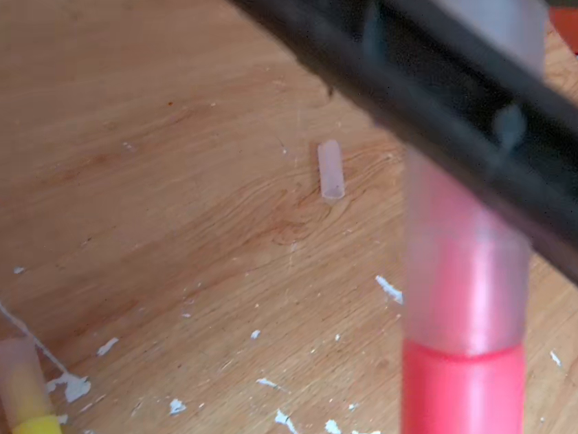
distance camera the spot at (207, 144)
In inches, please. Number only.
12.9
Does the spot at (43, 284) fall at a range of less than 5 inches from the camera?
No
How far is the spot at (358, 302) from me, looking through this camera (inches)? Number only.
11.8
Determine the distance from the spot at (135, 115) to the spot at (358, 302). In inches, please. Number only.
6.7
